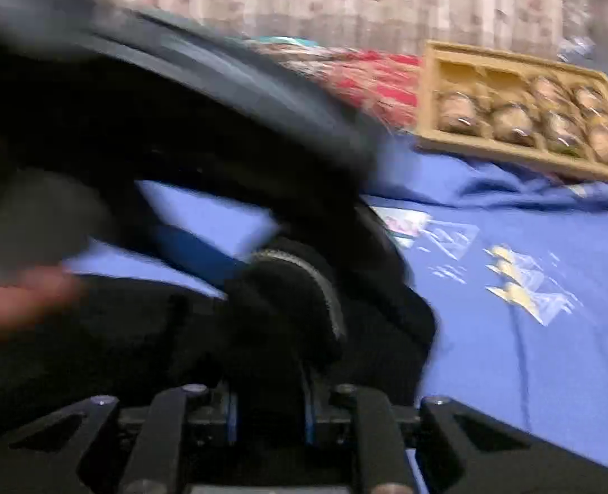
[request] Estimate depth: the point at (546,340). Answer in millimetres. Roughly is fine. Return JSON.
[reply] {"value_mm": 292}
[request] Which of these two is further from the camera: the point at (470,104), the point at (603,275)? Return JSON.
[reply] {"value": "point at (470,104)"}
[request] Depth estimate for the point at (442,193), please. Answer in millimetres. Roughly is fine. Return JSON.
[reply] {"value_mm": 531}
